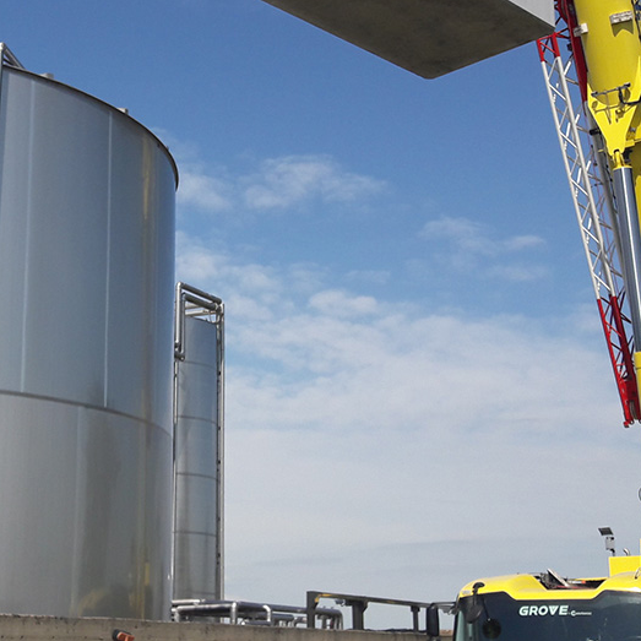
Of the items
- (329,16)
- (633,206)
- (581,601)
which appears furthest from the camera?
(633,206)

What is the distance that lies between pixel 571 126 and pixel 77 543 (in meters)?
12.5

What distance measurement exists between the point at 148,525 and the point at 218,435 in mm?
14230

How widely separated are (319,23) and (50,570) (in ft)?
24.4

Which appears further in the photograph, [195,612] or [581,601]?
[195,612]

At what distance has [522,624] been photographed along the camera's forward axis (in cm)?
1541

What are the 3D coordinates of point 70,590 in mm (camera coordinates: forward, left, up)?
(14055, 2886, -3109)

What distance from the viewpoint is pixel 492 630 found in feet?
51.3

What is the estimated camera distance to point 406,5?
9.29 m

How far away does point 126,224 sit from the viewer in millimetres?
15698

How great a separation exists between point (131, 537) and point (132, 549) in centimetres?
16

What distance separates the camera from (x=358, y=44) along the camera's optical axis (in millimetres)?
9793

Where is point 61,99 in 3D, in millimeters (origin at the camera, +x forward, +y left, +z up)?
(14959, 3200, 2731)

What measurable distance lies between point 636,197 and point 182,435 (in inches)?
523

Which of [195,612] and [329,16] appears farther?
[195,612]

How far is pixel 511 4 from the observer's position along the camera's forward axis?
30.7 feet

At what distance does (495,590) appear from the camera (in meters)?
15.8

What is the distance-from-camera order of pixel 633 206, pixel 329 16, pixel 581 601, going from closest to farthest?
pixel 329 16 → pixel 581 601 → pixel 633 206

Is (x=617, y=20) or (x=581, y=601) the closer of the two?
(x=581, y=601)

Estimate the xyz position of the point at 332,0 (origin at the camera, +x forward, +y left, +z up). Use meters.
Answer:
(9.14, -0.09, 2.40)

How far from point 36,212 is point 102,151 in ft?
4.96

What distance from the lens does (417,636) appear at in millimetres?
19987

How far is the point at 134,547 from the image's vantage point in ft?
50.2
